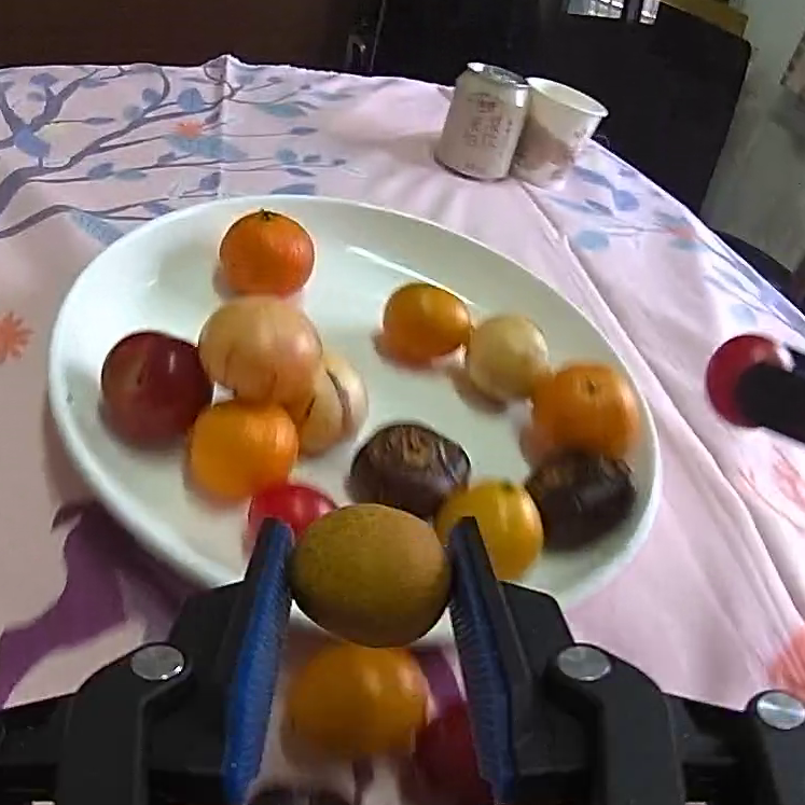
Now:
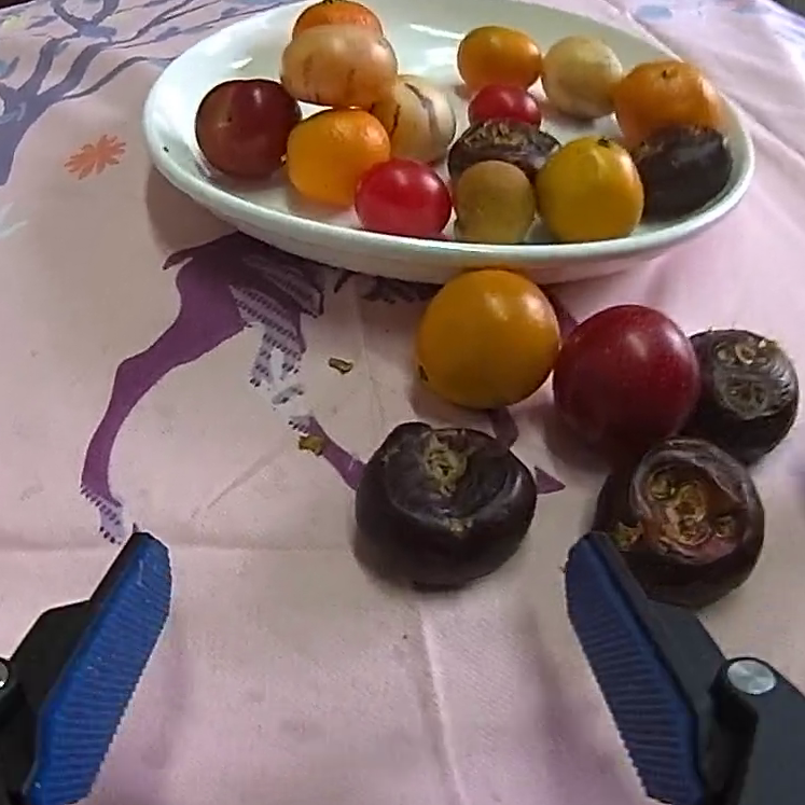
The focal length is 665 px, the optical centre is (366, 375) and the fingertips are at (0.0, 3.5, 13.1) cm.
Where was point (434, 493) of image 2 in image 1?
out of view
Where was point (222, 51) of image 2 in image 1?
[144, 261]
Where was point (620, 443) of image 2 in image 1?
out of view
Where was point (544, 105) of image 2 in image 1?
[461, 378]
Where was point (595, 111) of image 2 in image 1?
[511, 397]
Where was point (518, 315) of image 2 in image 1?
[391, 687]
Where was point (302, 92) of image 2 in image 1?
[219, 377]
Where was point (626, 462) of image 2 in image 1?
out of view
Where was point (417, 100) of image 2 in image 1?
[334, 391]
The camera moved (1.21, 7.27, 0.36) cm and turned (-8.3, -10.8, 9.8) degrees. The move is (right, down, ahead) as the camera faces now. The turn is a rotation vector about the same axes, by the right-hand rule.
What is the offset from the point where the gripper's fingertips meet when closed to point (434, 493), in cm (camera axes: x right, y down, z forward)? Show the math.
Match in image 1: out of view, so can't triangulate
Depth by eye ~ 14.3 cm
Right of the camera = (x - centre x) * depth / focal length = (434 - 366) * 14.3 / 665 = 1.5 cm
Down from the camera = (y - centre y) * depth / focal length = (493 - 375) * 14.3 / 665 = 2.5 cm
From the fingertips = (right, down, depth) - fingertips = (1.5, 2.5, 14.3) - (0.0, 3.5, 13.1) = (1.5, -1.0, 1.2) cm
Would the fingertips close on that exact spot? maybe
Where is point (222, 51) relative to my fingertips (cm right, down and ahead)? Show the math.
Match in image 1: (144, 261)
Lens distortion: too large to triangulate
Depth by eye ~ 29.6 cm
Right of the camera ~ -7.1 cm
Down from the camera ~ -16.1 cm
From the fingertips = (right, down, depth) - fingertips = (-7.1, -16.1, 29.6) - (0.0, 3.5, 13.1) = (-7.1, -19.6, 16.5) cm
Would the fingertips close on that exact spot? no
